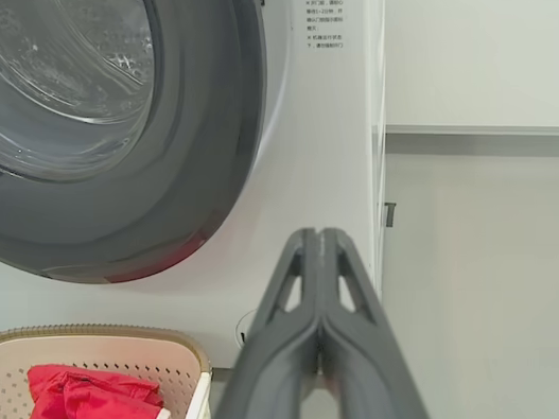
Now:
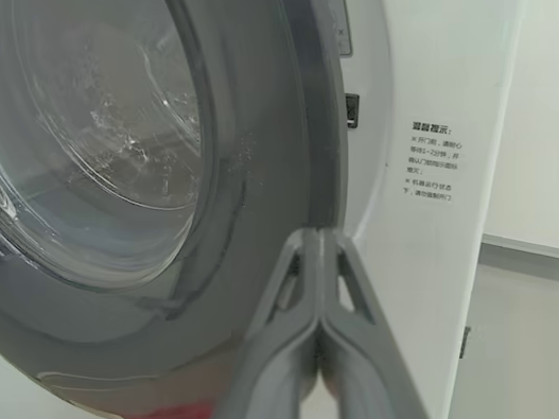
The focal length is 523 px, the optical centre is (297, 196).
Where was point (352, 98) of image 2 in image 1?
out of view
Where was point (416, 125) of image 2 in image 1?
out of view
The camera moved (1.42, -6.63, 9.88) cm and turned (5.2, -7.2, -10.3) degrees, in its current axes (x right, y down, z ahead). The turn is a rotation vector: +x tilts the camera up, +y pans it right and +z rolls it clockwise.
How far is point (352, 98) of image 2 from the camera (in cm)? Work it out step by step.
Match in image 1: out of view, so can't triangulate
Depth ≈ 30.2 cm
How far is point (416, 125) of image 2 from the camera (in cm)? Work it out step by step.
Match in image 1: out of view, so can't triangulate
Depth ≈ 28.0 cm
